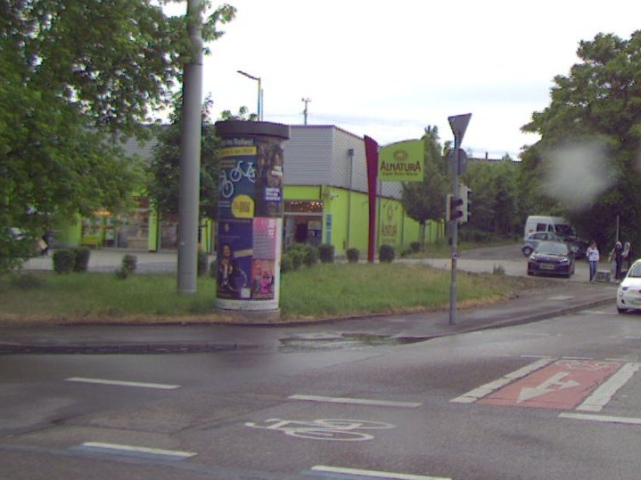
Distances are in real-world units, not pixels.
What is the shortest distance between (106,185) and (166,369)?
11.3m

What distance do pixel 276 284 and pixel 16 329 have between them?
709 cm

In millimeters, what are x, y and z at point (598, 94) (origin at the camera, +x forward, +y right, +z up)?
(49682, 16196, 8152)

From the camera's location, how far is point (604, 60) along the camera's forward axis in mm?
49378

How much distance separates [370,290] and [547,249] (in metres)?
16.1

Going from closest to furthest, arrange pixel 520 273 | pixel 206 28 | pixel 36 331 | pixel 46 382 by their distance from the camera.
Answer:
1. pixel 46 382
2. pixel 36 331
3. pixel 206 28
4. pixel 520 273

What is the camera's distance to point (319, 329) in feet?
66.0

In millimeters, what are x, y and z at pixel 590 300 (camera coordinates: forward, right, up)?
(25628, 8107, -1746)

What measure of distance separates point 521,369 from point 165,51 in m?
14.1

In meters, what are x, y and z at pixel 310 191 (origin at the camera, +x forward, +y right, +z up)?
(53.10, -0.50, 2.77)

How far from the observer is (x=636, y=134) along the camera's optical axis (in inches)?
1942

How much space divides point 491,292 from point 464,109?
23.1 ft

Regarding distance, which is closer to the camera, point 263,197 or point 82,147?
point 263,197

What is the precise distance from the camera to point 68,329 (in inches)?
602

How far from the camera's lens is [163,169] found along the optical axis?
32.0 meters

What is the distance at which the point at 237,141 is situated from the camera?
1879 cm

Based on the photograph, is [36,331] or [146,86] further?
[146,86]

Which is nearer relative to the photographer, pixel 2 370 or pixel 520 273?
pixel 2 370

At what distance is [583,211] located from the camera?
5245cm

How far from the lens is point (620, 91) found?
50.2 m

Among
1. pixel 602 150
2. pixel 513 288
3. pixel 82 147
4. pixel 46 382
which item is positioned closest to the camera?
pixel 46 382

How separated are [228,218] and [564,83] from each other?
38.7 m

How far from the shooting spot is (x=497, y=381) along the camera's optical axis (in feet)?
32.4
